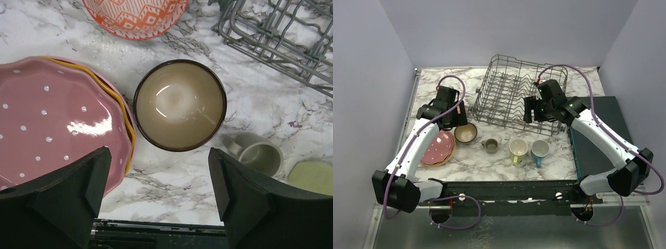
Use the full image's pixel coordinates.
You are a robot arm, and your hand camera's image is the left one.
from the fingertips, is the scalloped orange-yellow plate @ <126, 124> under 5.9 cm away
No
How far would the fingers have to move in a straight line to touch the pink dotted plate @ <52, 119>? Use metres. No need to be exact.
0.17 m
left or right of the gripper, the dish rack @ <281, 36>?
Right
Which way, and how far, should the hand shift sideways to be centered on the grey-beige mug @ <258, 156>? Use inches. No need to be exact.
Right: 6 in
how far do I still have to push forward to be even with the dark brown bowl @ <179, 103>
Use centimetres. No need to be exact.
14 cm
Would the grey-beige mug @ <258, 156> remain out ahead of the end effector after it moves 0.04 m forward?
Yes
